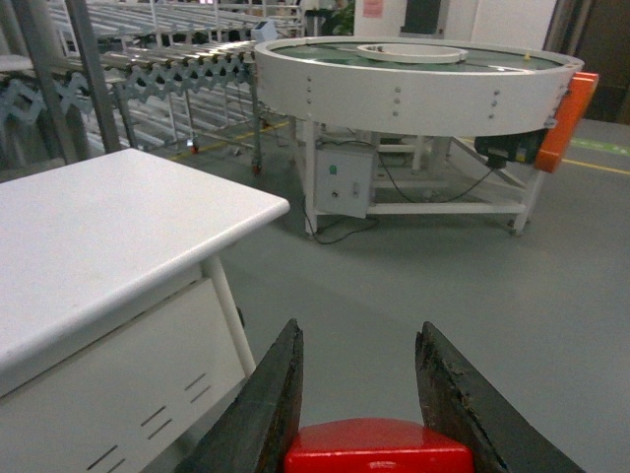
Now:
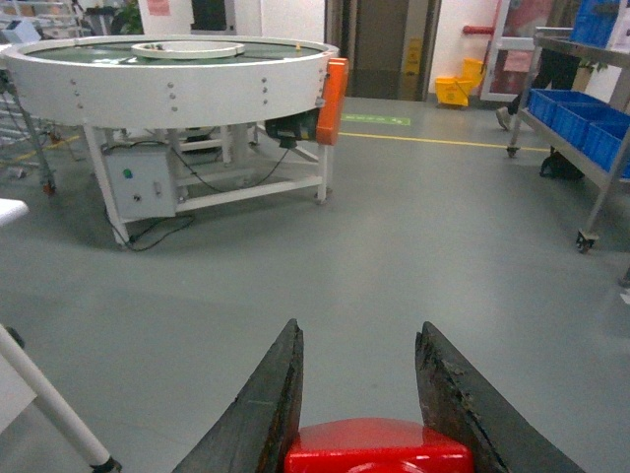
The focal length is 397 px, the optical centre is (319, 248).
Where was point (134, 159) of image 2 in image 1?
[341, 156]
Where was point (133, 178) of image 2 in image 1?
[336, 175]
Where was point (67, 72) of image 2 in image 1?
[306, 69]
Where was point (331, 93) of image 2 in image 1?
[567, 113]
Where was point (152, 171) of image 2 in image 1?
[354, 171]
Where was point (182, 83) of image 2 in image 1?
[409, 88]
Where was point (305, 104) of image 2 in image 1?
[533, 124]
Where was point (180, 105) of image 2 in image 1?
[402, 111]
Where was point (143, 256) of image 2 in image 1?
[325, 249]
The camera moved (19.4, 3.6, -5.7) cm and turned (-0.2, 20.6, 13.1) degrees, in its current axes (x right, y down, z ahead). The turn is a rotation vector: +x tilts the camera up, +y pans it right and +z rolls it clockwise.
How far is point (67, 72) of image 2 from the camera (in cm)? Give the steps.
Match in image 1: (306, 69)
Lens distortion: small
Without the rotation = (306, 69) rotated by (0.2, -20.6, -13.1) degrees = (109, 75)
Disparity in x = 109 - 67 = 42 px
Pixels from centre = 109 - 319 = -210 px
Depth = (focal length × move right - pixels from centre × move ahead) / disparity = (397 × 19.4 - (-210) × (-5.7)) / 42 = (7701.8 - 1197) / 42 = 6504.8 / 42 = 154.9 cm
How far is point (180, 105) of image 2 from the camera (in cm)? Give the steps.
Match in image 1: (402, 111)
Lens distortion: small
Without the rotation = (402, 111) rotated by (0.2, -20.6, -13.1) degrees = (225, 110)
Disparity in x = 225 - 180 = 45 px
Pixels from centre = 225 - 319 = -94 px
Depth = (focal length × move right - pixels from centre × move ahead) / disparity = (397 × 19.4 - (-94) × (-5.7)) / 45 = (7701.8 - 535.8) / 45 = 7166 / 45 = 159.2 cm
